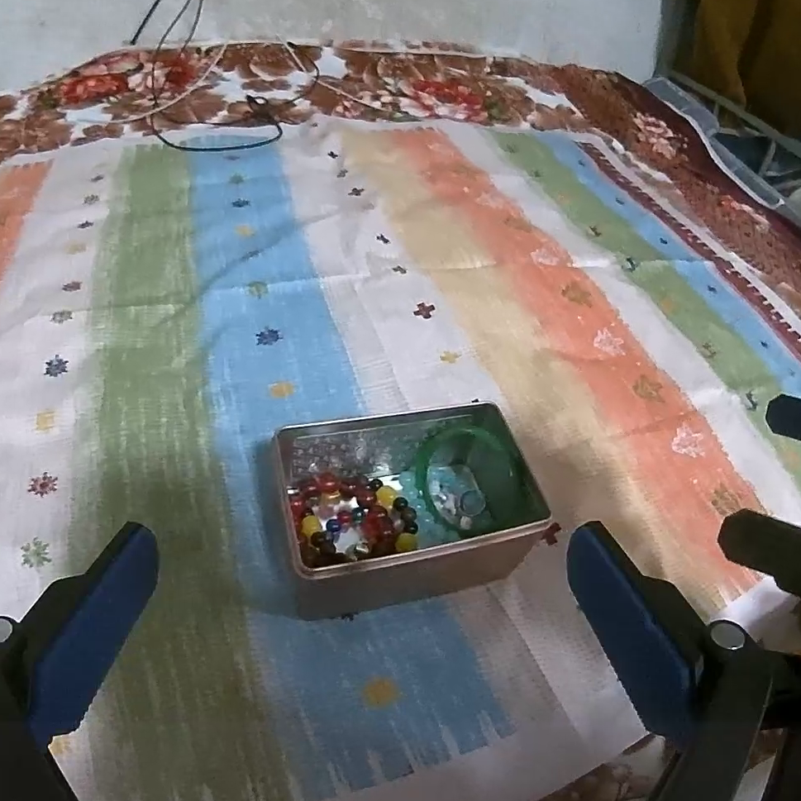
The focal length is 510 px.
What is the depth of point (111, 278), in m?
0.452
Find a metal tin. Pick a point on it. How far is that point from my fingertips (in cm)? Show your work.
Where the fingertips would meet: at (361, 519), depth: about 13.1 cm
Metal tin: at (359, 444), depth: about 31.2 cm
Ahead = object depth - fingertip depth = 31.2 - 13.1 = 18.1 cm
Right of the fingertips: about -0.1 cm
Down from the fingertips: about 0.0 cm
Total distance = sqrt(ahead^2 + right^2 + down^2) = sqrt(18.1^2 + (-0.1)^2 + 0.0^2) = 18.1 cm
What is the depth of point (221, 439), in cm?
34.8
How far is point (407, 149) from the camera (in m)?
0.717
